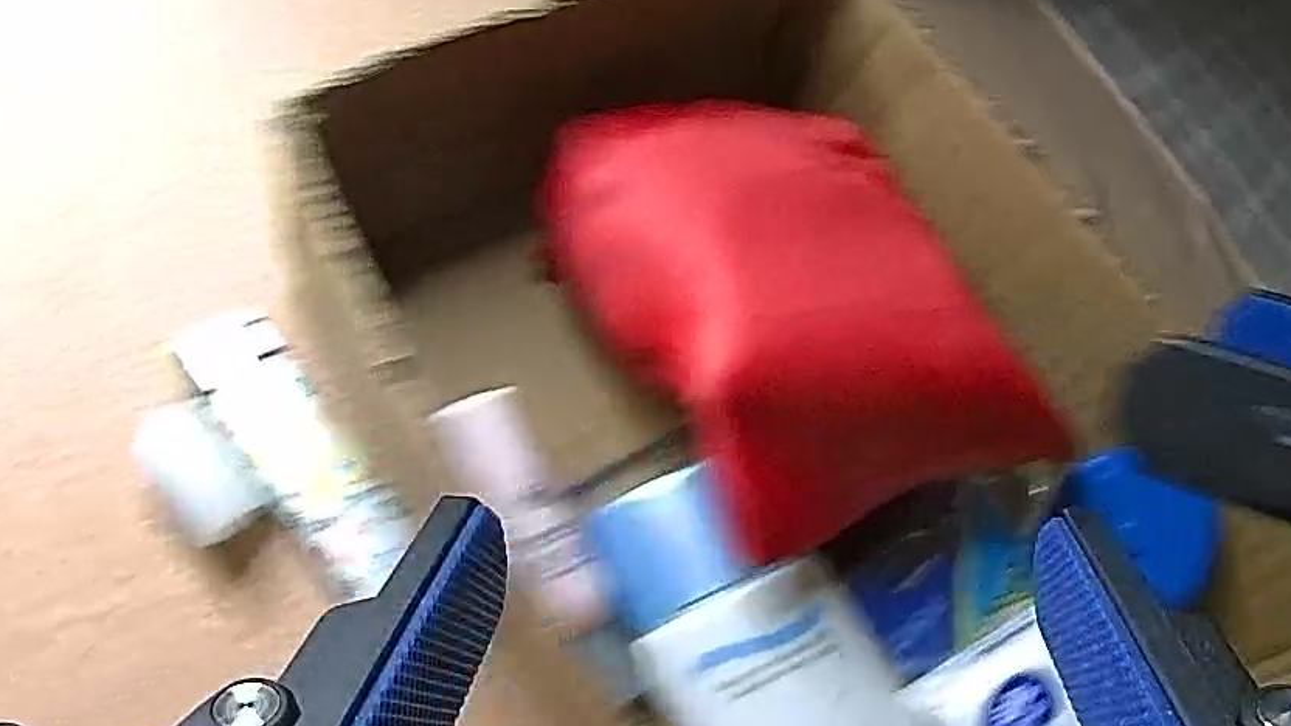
**I'm wondering whether the soft red pouch is less wide than 0.23 m. Write 1 for yes and 0 for no.**
1

